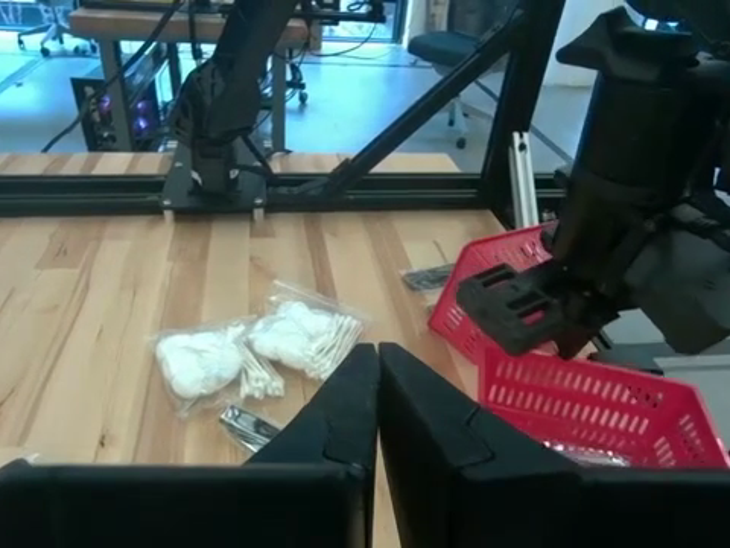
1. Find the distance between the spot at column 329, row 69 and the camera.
410.7 centimetres
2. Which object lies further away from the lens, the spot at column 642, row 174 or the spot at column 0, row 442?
The spot at column 0, row 442
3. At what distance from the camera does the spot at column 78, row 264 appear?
49.8 centimetres
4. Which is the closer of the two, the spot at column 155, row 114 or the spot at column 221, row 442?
The spot at column 221, row 442
